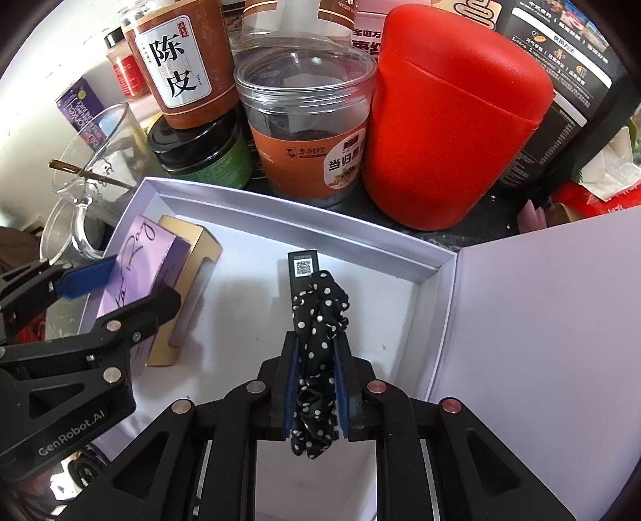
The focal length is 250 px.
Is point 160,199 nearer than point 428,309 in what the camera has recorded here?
No

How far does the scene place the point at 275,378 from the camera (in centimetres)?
8.0

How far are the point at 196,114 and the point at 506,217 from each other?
0.916 feet

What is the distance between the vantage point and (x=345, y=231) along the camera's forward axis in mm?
140

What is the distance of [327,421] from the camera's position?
0.361ft

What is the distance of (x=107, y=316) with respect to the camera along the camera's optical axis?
0.252 feet

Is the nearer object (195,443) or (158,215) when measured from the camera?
(195,443)

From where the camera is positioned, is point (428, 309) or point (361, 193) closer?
point (428, 309)

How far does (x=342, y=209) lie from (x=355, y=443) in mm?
175

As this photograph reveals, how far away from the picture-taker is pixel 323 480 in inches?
5.09

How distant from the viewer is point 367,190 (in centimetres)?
18.5

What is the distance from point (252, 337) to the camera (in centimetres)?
16.3

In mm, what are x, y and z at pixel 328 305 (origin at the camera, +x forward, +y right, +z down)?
(115, 6, 15)

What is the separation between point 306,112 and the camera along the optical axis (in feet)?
0.36

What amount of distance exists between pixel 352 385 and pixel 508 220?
23.2 cm

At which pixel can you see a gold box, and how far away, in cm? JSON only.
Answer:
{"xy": [191, 281], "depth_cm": 15.3}

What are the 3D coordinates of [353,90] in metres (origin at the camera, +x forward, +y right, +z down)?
(0.100, 0.019, -0.093)

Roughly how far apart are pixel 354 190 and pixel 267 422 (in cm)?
18.2
